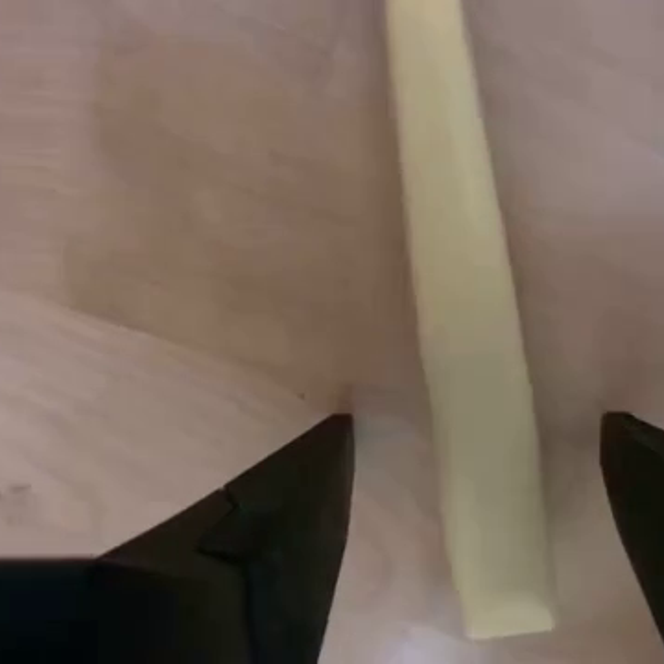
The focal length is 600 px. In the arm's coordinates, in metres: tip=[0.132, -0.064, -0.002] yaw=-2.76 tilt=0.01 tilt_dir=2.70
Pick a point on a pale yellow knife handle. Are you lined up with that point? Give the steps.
Pale yellow knife handle: pixel (473, 353)
Spot straight below the gripper: (475, 435)
Offset right in the image ≈ -0.001 m
Offset up in the image ≈ 0.017 m
Image right, in the arm's axes = (cos(yaw), sin(yaw)) = (cos(-2.76), sin(-2.76)) = (-0.928, -0.372)
Image up, in the arm's axes = (-sin(yaw), cos(yaw)) = (0.372, -0.928)
Move = offset right * image right + offset up * image up = -0.001 * (-0.928, -0.372) + 0.017 * (0.372, -0.928) = (0.007, -0.015) m
Goal = tip + move = (0.132, -0.064) + (0.007, -0.015) = (0.139, -0.079) m
Length of the move = sqrt(0.007^2 + (-0.015)^2) = 0.017 m
Lined up (within 0.02 m)? 0.017 < 0.02, so yes
